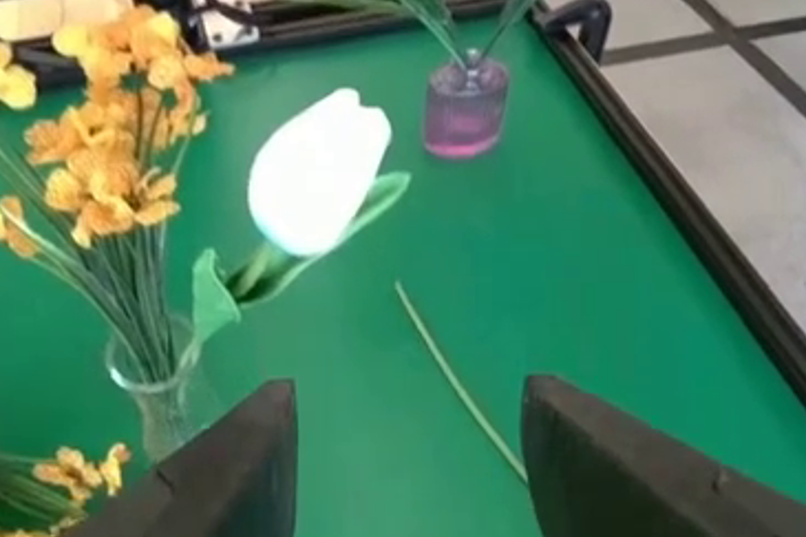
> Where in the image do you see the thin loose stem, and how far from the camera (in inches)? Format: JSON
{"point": [473, 409], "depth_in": 19}
